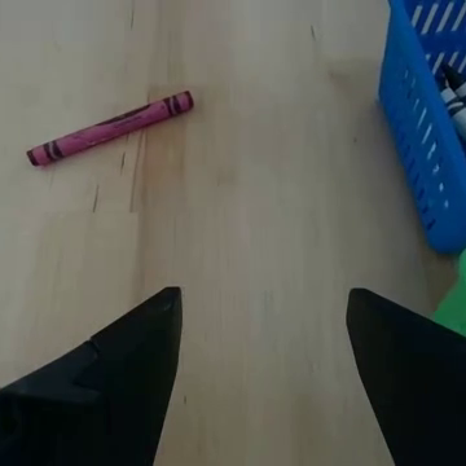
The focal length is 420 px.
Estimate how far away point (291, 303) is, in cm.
17.3
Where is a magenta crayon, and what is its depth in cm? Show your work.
Position in the image: (174, 105)
Edge pixels: (30, 160), (191, 98)
Size in pixels = sqrt((191 - 30)^2 + (160 - 98)^2) = 173 px
True size ≈ 8.1 cm
Depth = focal length * true size / size in pixels = 420 * 8.1 / 173 = 19.7 cm
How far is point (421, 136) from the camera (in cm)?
16.4
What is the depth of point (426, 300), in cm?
17.4
